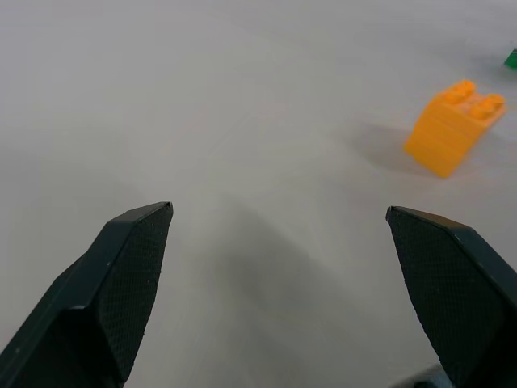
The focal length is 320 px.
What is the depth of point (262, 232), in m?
0.15
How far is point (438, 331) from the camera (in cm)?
7.4
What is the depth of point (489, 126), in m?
0.17
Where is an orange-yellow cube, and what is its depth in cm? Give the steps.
Position in the image: (458, 115)
Edge pixels: (429, 102), (475, 142)
Size in pixels = sqrt((475 - 429)^2 + (142 - 102)^2) = 61 px
True size: about 3.2 cm
Depth = focal length * true size / size in pixels = 320 * 3.2 / 61 = 16.8 cm
